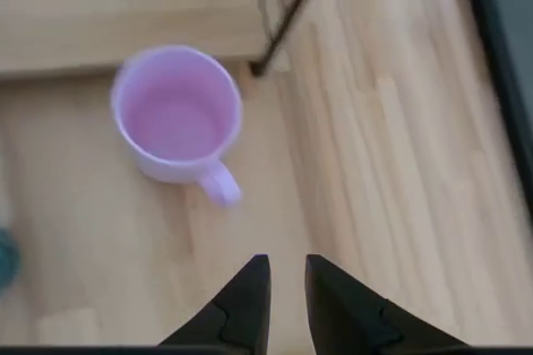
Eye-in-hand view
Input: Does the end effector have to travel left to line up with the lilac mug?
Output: Yep
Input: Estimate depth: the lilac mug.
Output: Measured from the camera, the lilac mug is 31.0 centimetres away.
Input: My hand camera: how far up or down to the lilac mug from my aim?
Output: The up/down offset of the lilac mug from the tool axis, in the gripper's frame, is 3.5 centimetres up.
